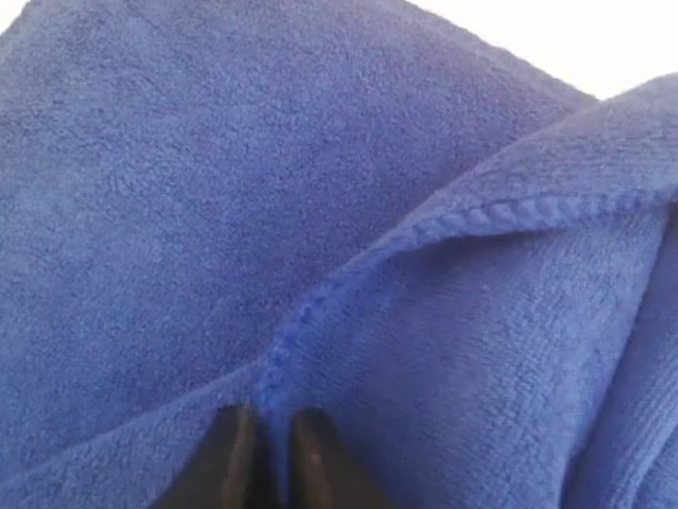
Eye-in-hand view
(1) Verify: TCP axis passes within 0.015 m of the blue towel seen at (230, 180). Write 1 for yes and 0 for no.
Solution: 0
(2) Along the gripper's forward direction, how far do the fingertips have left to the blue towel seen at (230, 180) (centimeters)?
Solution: 6
